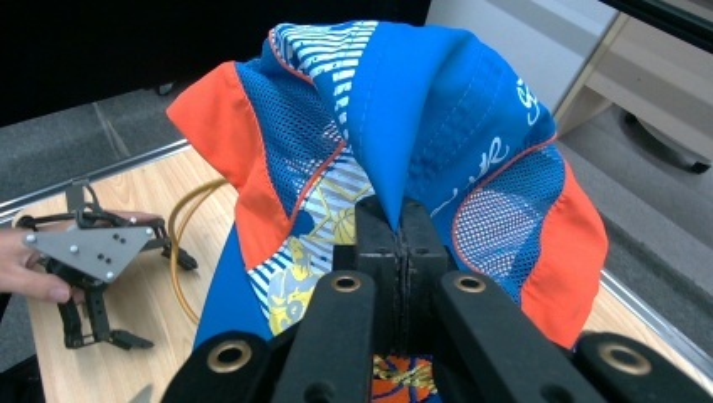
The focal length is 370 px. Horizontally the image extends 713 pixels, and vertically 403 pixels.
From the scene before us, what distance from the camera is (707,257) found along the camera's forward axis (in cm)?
127.7

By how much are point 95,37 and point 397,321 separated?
1.544 m

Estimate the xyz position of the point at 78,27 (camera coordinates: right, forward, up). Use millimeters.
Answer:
(-894, 1168, 559)

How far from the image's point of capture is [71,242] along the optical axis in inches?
11.88

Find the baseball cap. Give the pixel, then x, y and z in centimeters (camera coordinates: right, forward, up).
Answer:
(404, 141), at (1.3, 10.0, 1.6)

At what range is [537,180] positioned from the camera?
138 millimetres

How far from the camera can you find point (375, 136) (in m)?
0.100

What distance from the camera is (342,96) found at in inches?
4.08

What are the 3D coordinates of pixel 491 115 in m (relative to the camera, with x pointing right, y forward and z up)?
(0.045, 0.122, 0.029)

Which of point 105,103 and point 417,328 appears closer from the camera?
point 417,328

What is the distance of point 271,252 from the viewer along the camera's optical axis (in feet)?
0.451

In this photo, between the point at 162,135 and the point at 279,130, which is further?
the point at 162,135

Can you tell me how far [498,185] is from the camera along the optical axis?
0.456 feet

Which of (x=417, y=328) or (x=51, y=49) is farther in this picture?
(x=51, y=49)

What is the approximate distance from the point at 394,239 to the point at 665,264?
62.08 inches

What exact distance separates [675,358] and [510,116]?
49.5cm

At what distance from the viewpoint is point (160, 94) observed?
1542 mm
